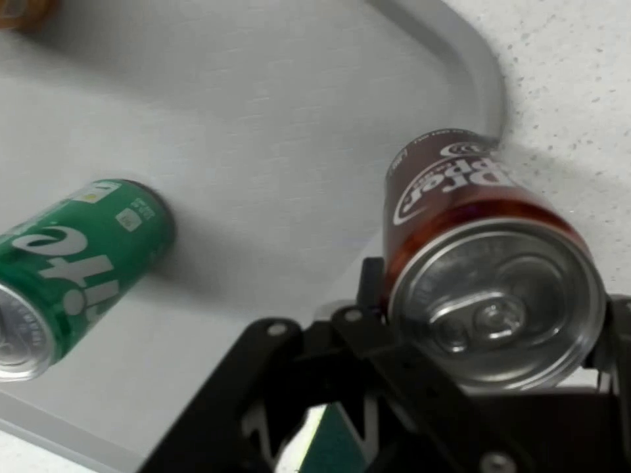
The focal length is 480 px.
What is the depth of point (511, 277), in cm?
13.0
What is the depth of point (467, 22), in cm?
21.1
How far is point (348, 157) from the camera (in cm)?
26.0
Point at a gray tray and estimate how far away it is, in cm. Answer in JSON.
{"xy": [250, 104], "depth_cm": 25.0}
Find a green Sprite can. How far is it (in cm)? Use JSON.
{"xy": [42, 281], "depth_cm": 19.1}
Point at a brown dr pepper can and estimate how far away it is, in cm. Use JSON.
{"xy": [495, 290], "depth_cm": 13.1}
